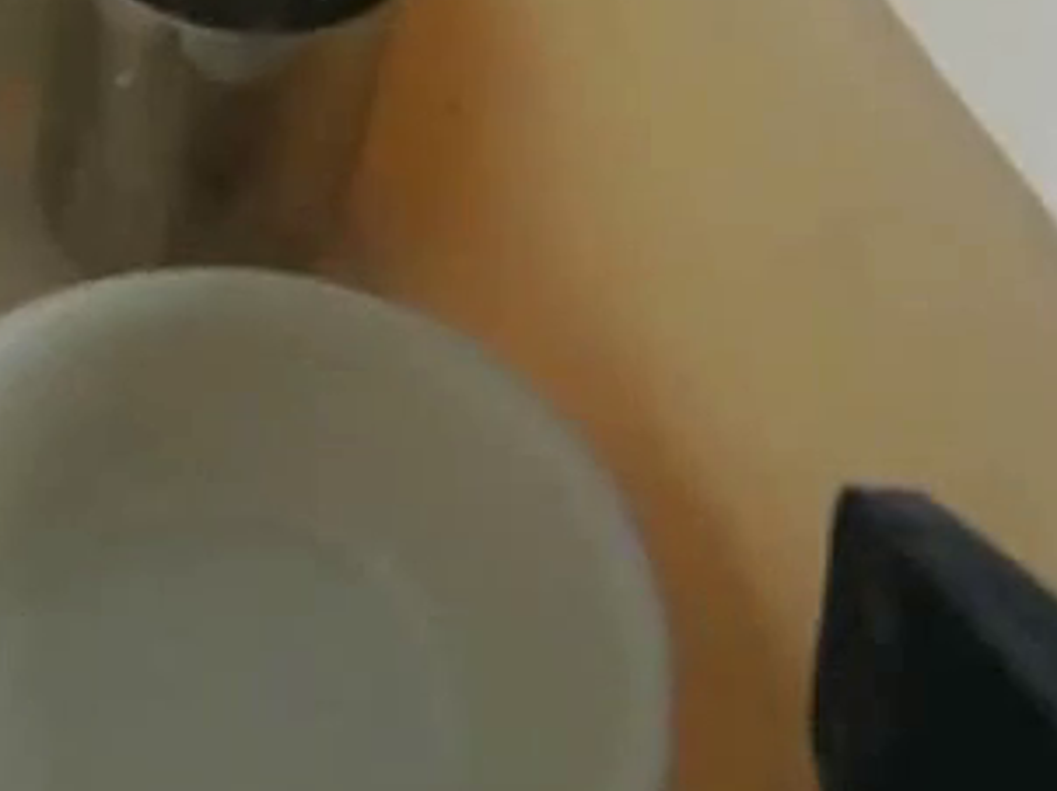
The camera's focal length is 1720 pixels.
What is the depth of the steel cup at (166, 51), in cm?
33.5
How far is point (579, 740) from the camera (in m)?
0.254
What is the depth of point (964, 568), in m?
0.103
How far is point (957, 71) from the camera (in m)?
0.471
